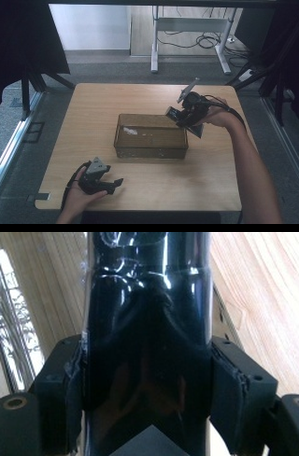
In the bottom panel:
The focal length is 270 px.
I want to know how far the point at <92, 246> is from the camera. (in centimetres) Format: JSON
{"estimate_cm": 8}
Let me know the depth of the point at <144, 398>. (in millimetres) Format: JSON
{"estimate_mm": 83}
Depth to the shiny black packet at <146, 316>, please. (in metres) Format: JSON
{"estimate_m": 0.08}
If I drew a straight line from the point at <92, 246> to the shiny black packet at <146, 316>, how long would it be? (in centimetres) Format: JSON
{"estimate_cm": 3}
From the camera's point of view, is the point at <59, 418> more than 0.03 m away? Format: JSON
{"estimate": true}
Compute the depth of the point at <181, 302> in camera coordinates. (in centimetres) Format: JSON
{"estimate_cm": 8}
